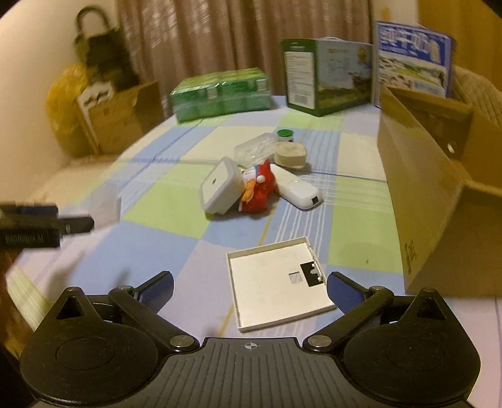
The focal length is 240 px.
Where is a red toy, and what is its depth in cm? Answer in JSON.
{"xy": [259, 177], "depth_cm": 28.1}
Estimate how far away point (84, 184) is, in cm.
102.9
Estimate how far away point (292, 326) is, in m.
0.185
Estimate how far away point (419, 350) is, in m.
0.044
